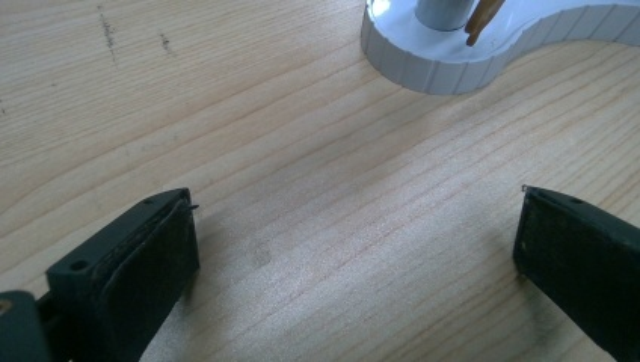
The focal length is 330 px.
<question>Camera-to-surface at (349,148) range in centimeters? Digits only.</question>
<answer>11.2</answer>
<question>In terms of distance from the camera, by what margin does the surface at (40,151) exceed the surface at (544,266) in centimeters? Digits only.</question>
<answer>4.2</answer>
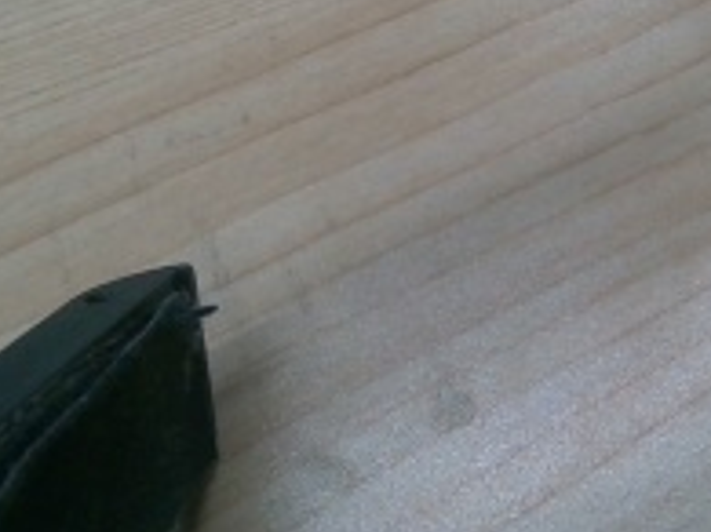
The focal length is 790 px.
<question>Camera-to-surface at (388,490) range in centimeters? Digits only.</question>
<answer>9.4</answer>
